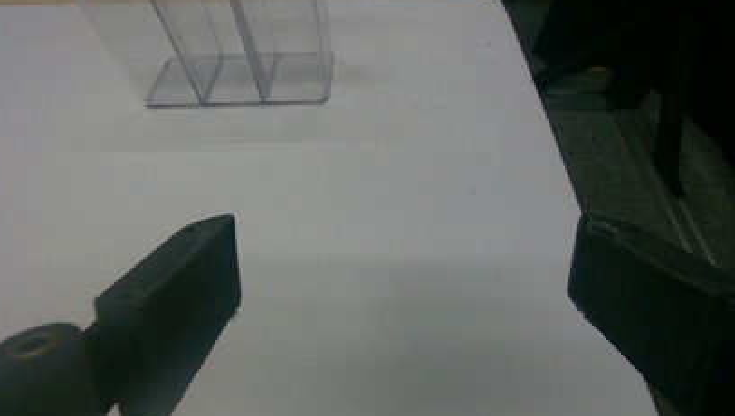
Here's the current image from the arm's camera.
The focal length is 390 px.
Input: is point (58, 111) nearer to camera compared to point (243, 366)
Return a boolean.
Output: False
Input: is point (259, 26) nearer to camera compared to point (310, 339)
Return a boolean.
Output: False
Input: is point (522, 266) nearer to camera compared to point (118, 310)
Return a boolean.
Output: False
